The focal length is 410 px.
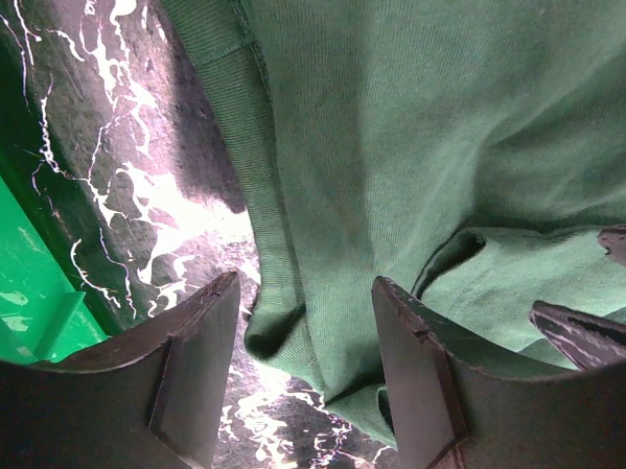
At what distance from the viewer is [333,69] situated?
4.26 inches

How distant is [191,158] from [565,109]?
130 millimetres

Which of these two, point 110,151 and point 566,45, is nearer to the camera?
point 566,45

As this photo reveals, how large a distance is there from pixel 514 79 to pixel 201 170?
10.8cm

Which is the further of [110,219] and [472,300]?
[472,300]

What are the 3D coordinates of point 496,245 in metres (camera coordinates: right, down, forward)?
(0.071, 0.004, 0.157)

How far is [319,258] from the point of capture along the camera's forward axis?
152 mm

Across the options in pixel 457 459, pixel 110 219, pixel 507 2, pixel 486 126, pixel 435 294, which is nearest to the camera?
pixel 457 459

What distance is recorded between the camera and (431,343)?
0.284ft

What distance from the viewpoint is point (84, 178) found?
0.149 metres

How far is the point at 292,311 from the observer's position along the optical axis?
193mm

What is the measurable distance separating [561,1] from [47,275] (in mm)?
188

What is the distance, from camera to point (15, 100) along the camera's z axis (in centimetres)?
13.1

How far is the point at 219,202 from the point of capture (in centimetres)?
16.1

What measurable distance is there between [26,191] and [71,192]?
16mm

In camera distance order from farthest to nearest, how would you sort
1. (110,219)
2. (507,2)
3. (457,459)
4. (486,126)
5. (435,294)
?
1. (435,294)
2. (110,219)
3. (486,126)
4. (507,2)
5. (457,459)

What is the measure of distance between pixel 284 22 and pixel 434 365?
8.7cm

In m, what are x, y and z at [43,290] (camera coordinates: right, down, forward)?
(-0.101, 0.021, 0.150)

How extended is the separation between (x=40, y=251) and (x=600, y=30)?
19.8 cm

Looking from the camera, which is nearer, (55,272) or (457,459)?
(457,459)

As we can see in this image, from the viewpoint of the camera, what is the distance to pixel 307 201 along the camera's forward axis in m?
0.137

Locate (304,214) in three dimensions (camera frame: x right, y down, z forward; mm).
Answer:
(-3, -7, 140)

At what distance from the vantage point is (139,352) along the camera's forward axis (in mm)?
77
